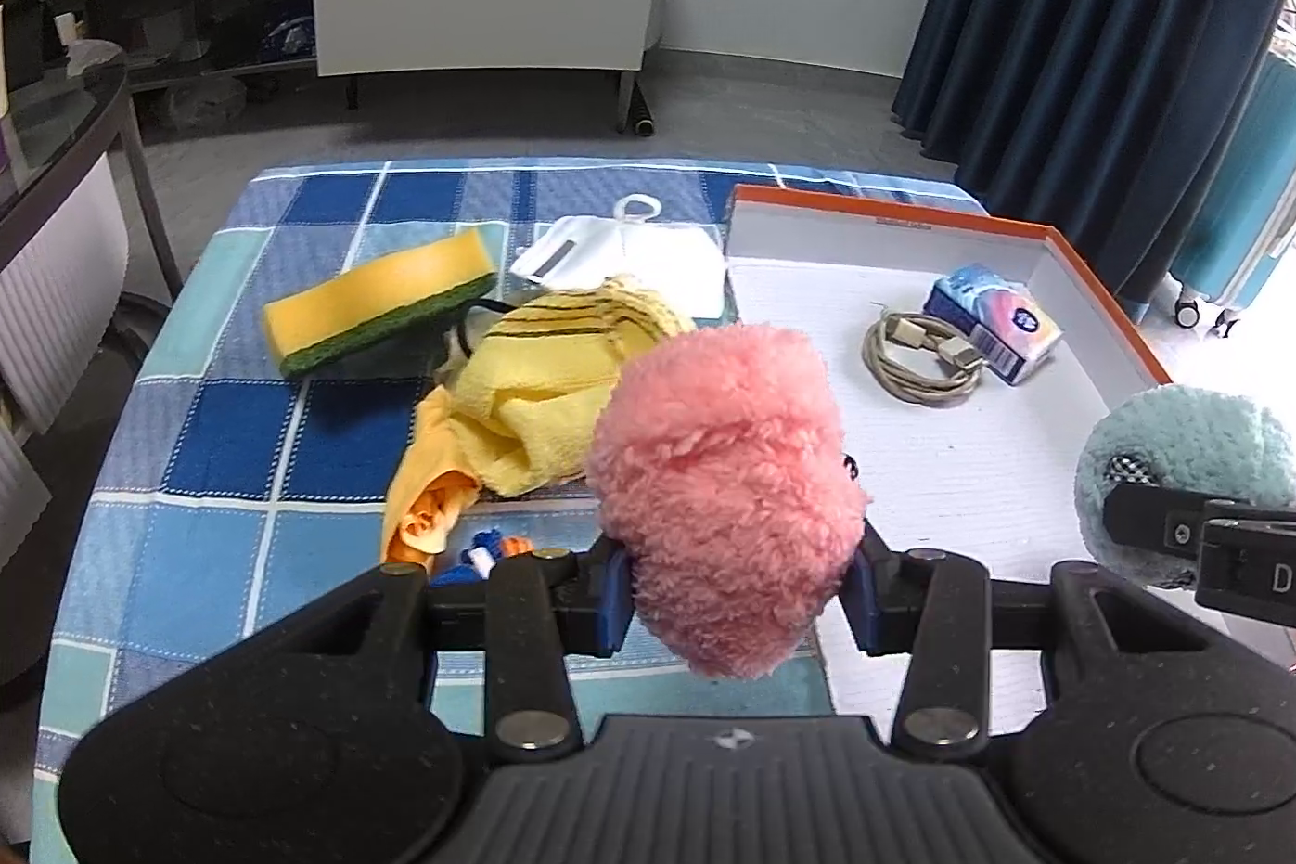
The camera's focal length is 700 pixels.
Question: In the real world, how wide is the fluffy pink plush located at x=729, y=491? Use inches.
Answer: 1.6 inches wide.

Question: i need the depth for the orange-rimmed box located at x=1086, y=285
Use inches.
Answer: Depth: 16.1 inches.

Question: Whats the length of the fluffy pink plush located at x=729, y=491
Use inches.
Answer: Probably 2.4 inches.

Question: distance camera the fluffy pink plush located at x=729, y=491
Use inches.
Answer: Roughly 4.3 inches from the viewpoint.

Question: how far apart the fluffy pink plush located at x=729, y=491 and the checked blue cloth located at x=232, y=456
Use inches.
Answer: roughly 10.3 inches

